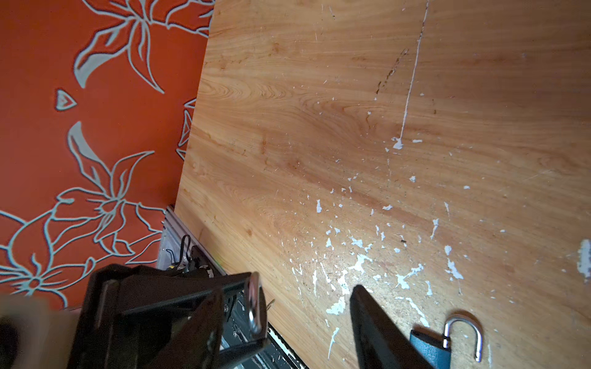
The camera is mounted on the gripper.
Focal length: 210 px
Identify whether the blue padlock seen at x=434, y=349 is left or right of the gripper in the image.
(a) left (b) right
b
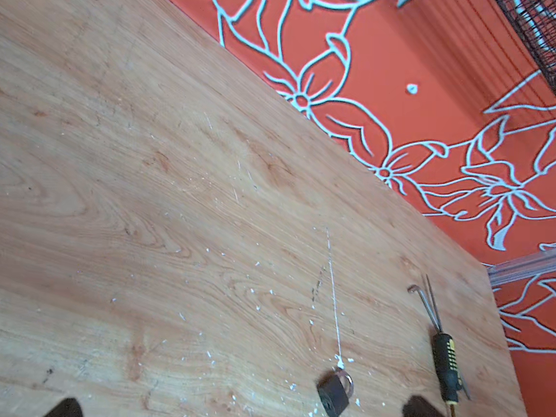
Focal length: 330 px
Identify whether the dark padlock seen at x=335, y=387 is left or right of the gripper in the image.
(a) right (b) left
a
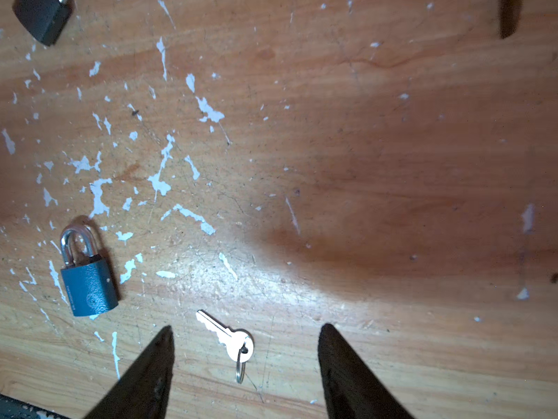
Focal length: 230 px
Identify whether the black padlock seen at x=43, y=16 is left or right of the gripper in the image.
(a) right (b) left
b
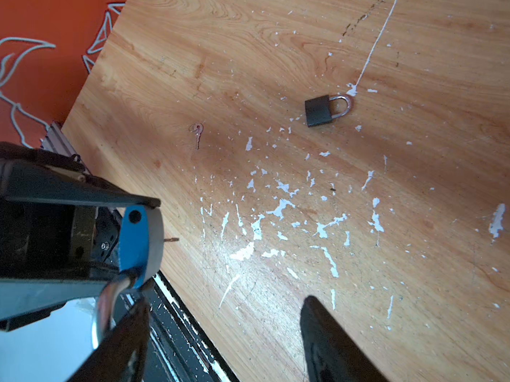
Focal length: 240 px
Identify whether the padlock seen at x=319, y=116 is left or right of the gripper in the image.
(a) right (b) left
a
